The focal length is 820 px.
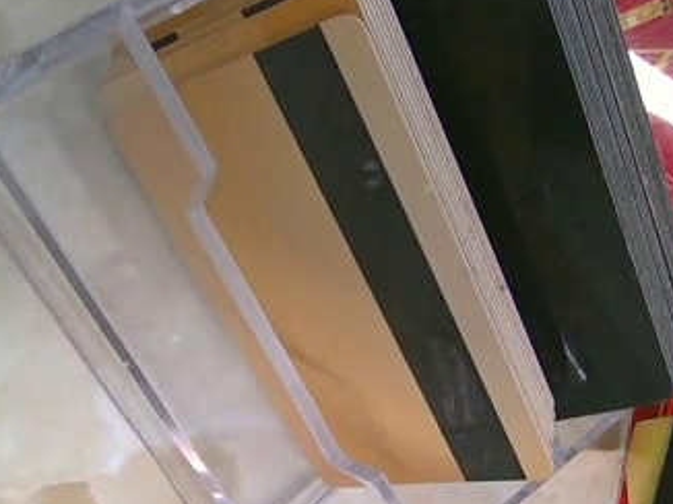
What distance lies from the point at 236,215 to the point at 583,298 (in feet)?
0.199

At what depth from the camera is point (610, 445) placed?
24.0 centimetres

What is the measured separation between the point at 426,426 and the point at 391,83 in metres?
0.063

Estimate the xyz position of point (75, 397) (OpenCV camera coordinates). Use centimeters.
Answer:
(-4.7, 2.6, 14.8)

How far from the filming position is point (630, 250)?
0.133 metres

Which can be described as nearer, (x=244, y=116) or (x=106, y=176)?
(x=244, y=116)

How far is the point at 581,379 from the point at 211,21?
8.6cm

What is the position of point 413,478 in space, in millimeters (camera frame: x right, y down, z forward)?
(15, 44, 154)

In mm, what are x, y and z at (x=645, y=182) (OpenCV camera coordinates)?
(52, -12, 136)

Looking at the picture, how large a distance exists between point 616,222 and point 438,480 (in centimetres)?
5.9

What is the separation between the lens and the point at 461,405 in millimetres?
140

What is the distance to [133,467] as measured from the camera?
0.154 m

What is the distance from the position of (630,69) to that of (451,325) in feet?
0.169

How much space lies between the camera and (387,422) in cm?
15.0

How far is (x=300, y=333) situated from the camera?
14.8cm

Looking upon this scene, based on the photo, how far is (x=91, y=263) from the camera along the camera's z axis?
15.0cm

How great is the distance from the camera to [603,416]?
0.148 m

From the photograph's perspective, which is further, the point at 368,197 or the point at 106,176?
the point at 106,176

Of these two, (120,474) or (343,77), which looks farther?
(120,474)

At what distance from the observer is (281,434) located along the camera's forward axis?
173 millimetres

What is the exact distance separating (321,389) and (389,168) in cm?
5.0
